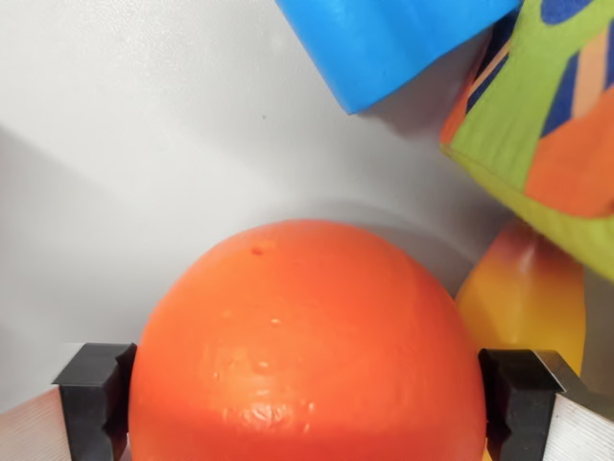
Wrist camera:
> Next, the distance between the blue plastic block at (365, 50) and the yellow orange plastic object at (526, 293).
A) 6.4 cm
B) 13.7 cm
A) 6.4 cm
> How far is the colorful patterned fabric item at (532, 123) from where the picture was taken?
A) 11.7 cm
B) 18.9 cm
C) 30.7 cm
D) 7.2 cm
D) 7.2 cm
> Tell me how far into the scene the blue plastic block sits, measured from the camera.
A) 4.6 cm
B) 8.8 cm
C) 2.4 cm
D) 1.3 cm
B) 8.8 cm
